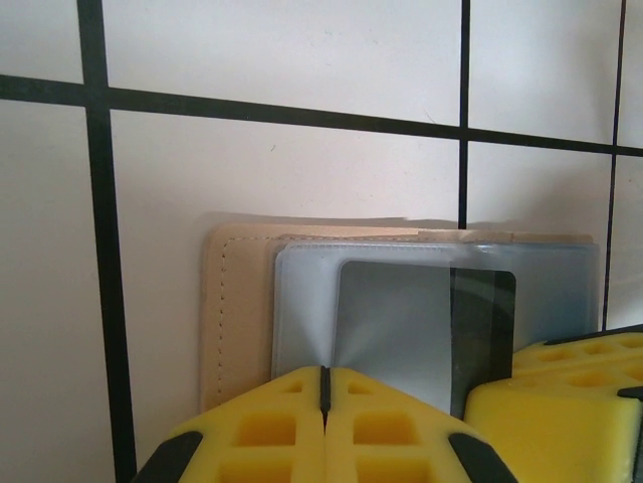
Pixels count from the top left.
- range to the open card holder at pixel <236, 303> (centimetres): 9
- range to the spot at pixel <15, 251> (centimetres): 7
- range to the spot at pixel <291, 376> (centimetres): 8
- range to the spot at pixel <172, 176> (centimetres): 8
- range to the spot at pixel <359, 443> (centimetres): 7
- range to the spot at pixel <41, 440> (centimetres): 7
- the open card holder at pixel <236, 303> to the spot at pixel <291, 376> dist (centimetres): 2
